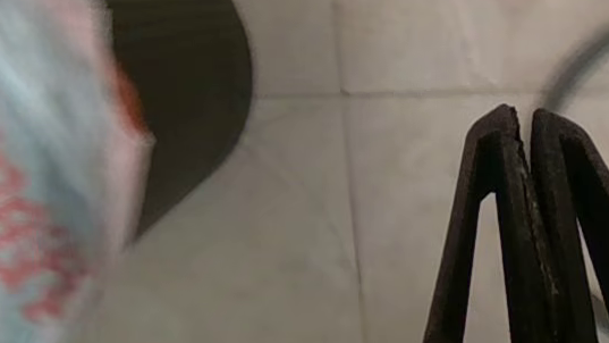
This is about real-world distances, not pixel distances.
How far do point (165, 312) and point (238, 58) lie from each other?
0.21m

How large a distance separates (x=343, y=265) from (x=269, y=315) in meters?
0.07

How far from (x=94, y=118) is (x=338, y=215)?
27.8cm

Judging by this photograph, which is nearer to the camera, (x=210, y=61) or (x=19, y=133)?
(x=19, y=133)

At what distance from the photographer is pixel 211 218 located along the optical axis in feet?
1.83

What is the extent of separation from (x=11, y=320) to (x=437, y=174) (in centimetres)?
29.4

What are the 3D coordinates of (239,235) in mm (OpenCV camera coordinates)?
(-43, 46, 557)

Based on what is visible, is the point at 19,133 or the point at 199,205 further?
the point at 199,205

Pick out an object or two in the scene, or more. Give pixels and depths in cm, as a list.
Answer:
- bin (184, 56): 42.2 cm

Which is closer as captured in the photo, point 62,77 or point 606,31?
point 62,77

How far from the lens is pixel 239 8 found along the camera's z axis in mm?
505

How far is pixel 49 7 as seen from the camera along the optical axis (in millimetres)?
264

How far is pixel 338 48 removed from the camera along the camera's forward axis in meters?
0.49

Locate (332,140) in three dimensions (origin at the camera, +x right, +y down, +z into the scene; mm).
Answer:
(22, -22, 515)

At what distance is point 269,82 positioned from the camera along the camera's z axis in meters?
0.52

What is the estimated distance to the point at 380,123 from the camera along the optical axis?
0.50 m

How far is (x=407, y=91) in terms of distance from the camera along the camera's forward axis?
48.9 cm

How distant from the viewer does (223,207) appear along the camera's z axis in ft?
1.82
